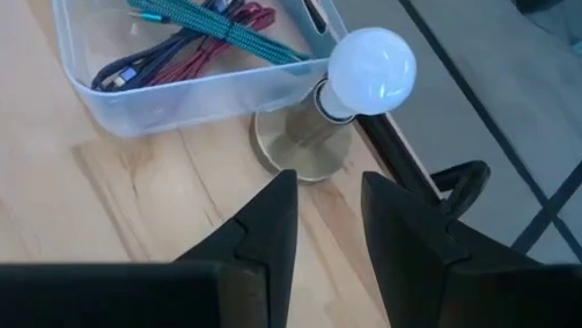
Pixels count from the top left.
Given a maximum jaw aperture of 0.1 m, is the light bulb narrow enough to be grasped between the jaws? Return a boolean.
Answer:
True
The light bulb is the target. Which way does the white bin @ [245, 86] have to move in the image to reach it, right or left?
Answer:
Right.
